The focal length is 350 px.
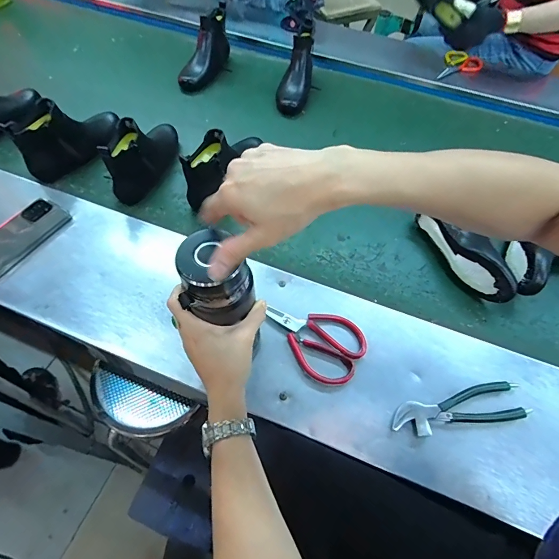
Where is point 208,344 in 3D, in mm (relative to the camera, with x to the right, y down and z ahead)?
(-75, 68, 379)

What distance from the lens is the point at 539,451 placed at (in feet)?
1.531

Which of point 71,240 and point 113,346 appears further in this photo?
point 71,240

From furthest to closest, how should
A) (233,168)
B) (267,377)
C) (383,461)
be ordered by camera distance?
(267,377), (383,461), (233,168)

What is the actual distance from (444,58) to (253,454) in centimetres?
118.9

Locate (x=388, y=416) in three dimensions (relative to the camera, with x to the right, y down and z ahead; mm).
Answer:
(150, 185, 486)

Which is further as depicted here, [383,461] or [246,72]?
[246,72]

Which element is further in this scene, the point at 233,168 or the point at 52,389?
the point at 52,389

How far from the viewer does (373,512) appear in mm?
451

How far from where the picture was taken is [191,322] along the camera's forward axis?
0.385 metres

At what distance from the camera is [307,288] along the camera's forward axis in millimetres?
587

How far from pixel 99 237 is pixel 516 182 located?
0.626m

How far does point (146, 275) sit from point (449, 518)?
546 millimetres

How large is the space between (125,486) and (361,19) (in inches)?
82.39

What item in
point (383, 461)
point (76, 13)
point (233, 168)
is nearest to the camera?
point (233, 168)

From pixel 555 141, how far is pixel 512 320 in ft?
2.042

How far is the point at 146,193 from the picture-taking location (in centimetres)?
72.2

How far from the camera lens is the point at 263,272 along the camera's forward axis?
597 millimetres

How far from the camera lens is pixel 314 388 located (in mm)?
504

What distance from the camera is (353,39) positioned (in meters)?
1.133

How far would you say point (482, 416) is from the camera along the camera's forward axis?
483mm

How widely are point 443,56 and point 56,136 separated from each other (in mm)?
1062

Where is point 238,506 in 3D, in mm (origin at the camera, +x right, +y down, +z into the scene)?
(-34, 188, 303)
